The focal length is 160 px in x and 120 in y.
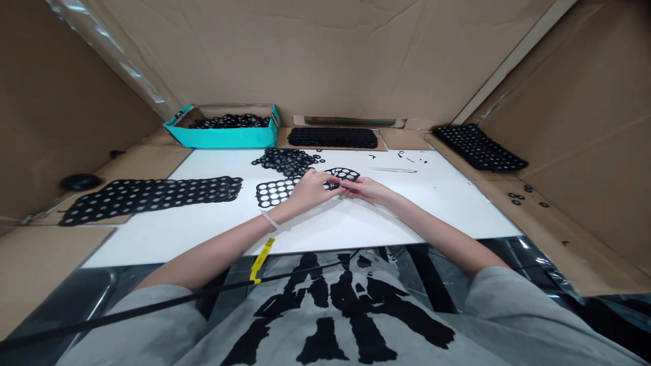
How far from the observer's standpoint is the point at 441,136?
2.181 ft

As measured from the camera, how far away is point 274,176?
46.1 centimetres

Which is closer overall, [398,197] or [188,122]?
[398,197]

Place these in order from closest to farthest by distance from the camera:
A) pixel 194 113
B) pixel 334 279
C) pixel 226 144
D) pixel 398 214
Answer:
pixel 334 279 < pixel 398 214 < pixel 226 144 < pixel 194 113

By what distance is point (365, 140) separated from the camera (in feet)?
1.883

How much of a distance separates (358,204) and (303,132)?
15.17 inches

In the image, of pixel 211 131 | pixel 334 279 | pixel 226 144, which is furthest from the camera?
pixel 226 144

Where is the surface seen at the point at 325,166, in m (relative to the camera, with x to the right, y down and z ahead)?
(-0.016, -0.059, 0.505)

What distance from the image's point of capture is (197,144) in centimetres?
51.4

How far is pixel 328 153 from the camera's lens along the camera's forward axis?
562mm

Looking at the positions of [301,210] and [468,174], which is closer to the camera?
[301,210]

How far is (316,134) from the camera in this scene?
572 millimetres

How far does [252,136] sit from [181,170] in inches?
9.10

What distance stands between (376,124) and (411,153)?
260mm

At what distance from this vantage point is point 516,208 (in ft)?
1.410

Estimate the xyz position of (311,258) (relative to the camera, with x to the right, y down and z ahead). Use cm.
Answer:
(-4.9, 24.8, 39.6)

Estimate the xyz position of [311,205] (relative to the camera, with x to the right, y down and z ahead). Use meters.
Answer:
(-0.039, 0.066, 0.333)

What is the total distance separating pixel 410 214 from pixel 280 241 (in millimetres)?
276

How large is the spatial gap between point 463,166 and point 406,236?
1.349 ft

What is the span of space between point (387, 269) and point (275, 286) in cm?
25.2

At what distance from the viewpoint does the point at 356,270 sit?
0.363 m

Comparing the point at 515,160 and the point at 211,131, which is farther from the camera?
the point at 515,160

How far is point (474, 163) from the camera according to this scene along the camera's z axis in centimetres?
54.9
